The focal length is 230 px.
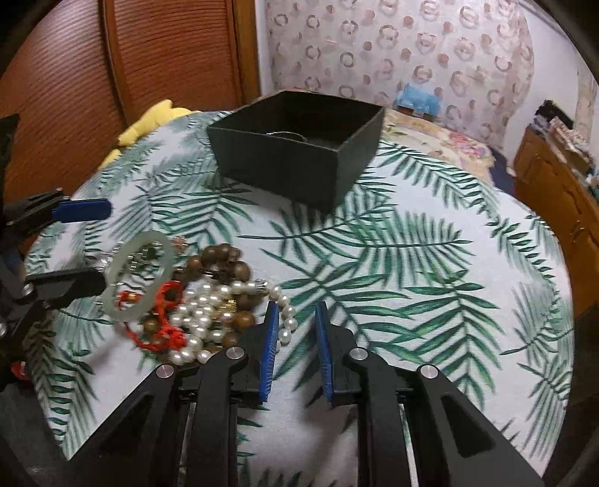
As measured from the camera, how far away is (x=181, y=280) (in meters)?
0.133

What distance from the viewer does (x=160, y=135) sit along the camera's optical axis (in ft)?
1.064

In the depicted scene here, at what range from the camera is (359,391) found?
6.5 cm

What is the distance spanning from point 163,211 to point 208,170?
0.069m

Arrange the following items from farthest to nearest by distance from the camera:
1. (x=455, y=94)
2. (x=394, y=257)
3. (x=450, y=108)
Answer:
(x=450, y=108) > (x=455, y=94) > (x=394, y=257)

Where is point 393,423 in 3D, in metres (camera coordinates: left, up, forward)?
(-0.026, -0.047, 0.047)

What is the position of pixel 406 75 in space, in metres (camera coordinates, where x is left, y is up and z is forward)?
(-0.866, 1.418, 1.290)

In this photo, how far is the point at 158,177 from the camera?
23.2 centimetres

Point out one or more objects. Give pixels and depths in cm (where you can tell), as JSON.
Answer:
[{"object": "red cord", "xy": [165, 330]}, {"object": "black open box", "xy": [300, 146], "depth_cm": 14.0}, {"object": "pale jade bangle", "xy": [140, 275]}, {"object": "pearl strand", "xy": [210, 315]}]

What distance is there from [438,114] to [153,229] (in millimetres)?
2077

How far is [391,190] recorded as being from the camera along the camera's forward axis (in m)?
0.194

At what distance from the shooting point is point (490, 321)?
11.5 cm

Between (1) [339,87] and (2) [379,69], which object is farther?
(1) [339,87]

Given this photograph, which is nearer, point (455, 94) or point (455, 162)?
point (455, 162)

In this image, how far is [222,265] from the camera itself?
12.4 centimetres

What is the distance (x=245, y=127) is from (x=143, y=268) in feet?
0.554

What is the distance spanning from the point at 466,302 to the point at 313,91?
2249mm

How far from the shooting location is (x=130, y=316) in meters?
0.105
